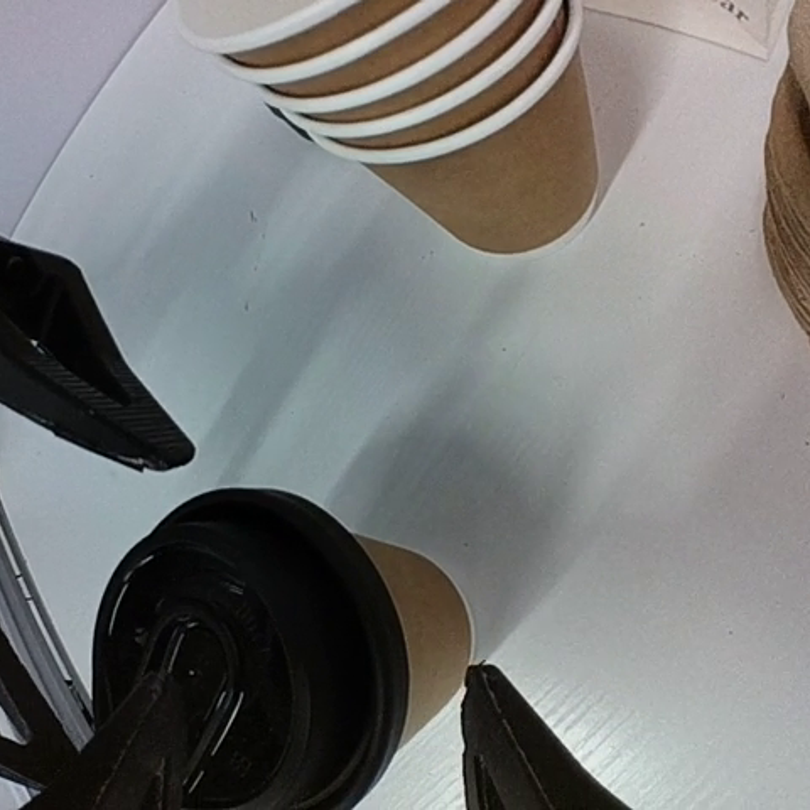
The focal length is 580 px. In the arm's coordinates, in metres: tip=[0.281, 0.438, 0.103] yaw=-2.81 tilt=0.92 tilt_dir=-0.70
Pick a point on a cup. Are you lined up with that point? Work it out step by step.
Cup: pixel (313, 642)
Where the gripper would land if it went straight down: (364, 688)
Error right in the picture ≈ -0.007 m
Error up in the picture ≈ 0.010 m
Picture right, in the arm's axes = (cos(yaw), sin(yaw)) = (cos(-2.81), sin(-2.81)) = (-0.946, -0.326)
Picture up, in the arm's axes = (-sin(yaw), cos(yaw)) = (0.326, -0.946)
Move = error right × picture right + error up × picture up = -0.007 × (-0.946, -0.326) + 0.010 × (0.326, -0.946) = (0.010, -0.007) m
Goal = tip + move = (0.281, 0.438) + (0.010, -0.007) = (0.291, 0.431) m
Length of the move = √(0.010² + (-0.007)²) = 0.012 m
Lined up (within 0.02 m)? 0.012 < 0.02, so yes
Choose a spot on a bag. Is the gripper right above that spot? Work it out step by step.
Bag: pixel (748, 26)
Where the gripper would land if it went straight down: (364, 688)
Error right in the picture ≈ 0.141 m
Error up in the picture ≈ 0.205 m
Picture right, in the arm's axes = (cos(yaw), sin(yaw)) = (cos(-2.81), sin(-2.81)) = (-0.946, -0.326)
Picture up, in the arm's axes = (-sin(yaw), cos(yaw)) = (0.326, -0.946)
Move = error right × picture right + error up × picture up = 0.141 × (-0.946, -0.326) + 0.205 × (0.326, -0.946) = (-0.067, -0.240) m
Goal = tip + move = (0.281, 0.438) + (-0.067, -0.240) = (0.214, 0.198) m
Length of the move = √((-0.067)² + (-0.240)²) = 0.249 m
Lined up (within 0.02 m)? 0.249 ≥ 0.02, so no
